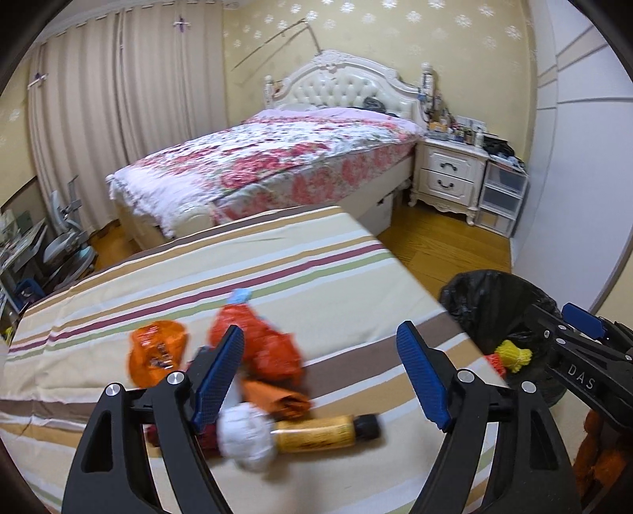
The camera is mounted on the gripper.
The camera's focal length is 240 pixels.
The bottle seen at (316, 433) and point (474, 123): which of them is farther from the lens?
point (474, 123)
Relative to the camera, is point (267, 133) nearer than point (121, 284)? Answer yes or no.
no
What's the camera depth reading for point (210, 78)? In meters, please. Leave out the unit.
2.07
